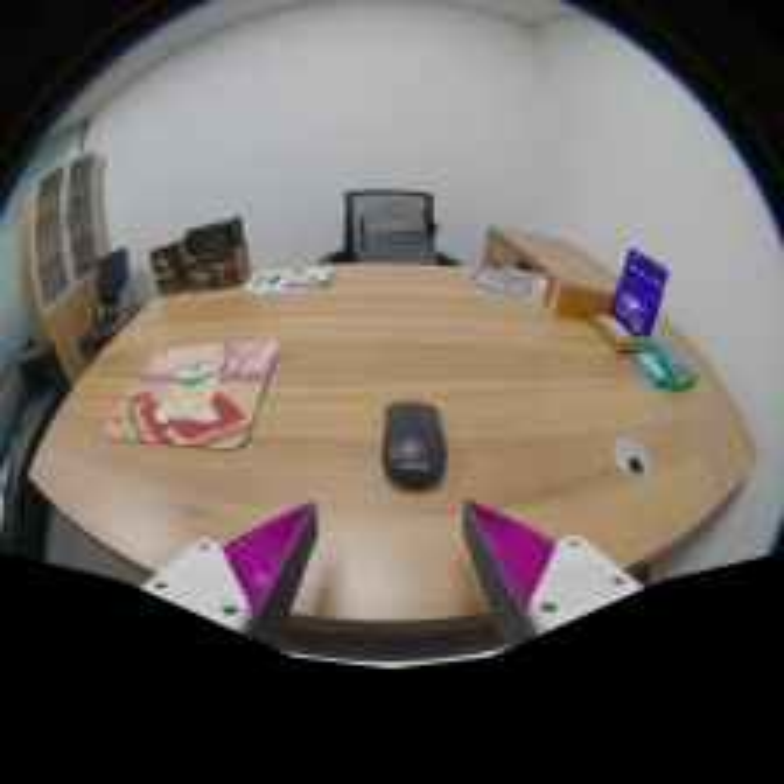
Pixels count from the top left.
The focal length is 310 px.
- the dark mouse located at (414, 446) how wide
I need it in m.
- I'd estimate 0.052 m.
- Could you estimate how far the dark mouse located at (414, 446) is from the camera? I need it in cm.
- It's 27.1 cm away.
